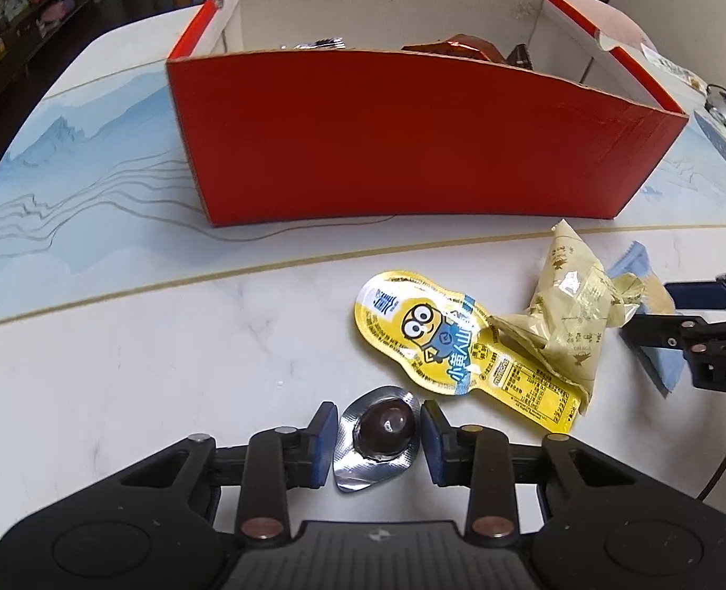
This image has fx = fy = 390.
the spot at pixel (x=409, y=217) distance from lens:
232 mm.
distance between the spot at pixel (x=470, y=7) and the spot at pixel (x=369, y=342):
320 mm.
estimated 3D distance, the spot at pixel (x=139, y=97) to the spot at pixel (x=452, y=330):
335 mm.
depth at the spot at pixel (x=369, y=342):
189 mm.
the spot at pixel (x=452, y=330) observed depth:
184 mm.
